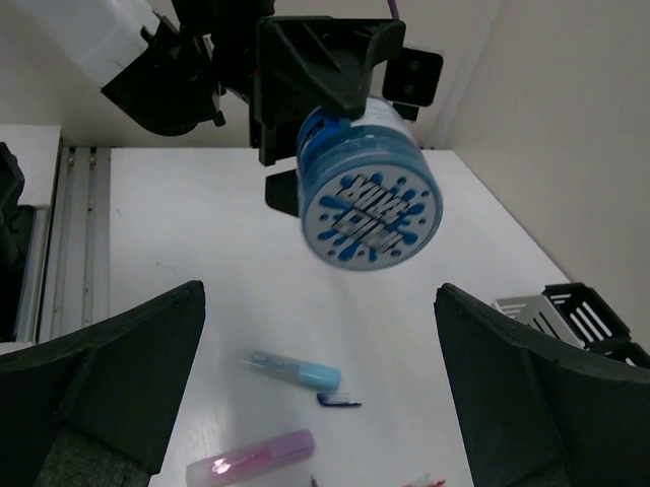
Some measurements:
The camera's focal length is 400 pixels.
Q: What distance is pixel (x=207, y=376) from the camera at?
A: 41.8 cm
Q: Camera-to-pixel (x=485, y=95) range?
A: 82.3 cm
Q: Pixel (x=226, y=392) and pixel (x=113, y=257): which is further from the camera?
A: pixel (x=113, y=257)
